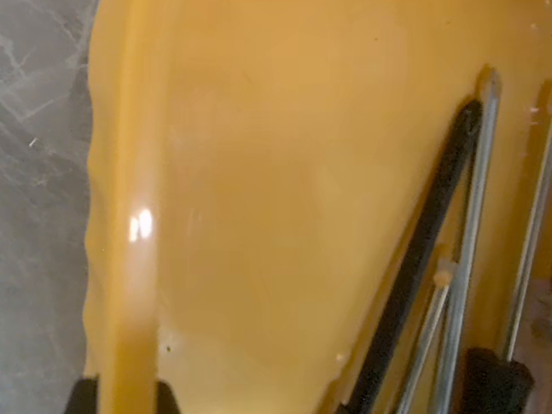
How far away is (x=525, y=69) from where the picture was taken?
0.627 ft

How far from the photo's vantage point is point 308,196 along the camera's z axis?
0.167 meters

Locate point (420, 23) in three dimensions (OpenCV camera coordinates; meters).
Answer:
(0.038, -0.049, 0.172)

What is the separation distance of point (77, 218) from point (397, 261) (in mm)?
98

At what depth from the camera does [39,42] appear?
7.31 inches

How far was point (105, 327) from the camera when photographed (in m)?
0.069

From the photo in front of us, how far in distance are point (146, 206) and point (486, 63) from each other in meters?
0.144

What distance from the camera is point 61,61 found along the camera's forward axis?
188 millimetres

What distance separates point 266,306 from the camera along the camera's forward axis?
0.166 metres

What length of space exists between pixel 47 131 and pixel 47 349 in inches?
2.63

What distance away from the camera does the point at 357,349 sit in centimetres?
18.1

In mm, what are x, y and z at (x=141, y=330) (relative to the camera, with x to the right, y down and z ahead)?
(-16, 14, 70)

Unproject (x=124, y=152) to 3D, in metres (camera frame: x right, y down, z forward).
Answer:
(-0.018, -0.006, 0.067)

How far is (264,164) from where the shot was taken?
16.0cm

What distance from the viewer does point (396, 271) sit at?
0.184m

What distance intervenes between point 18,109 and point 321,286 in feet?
0.361
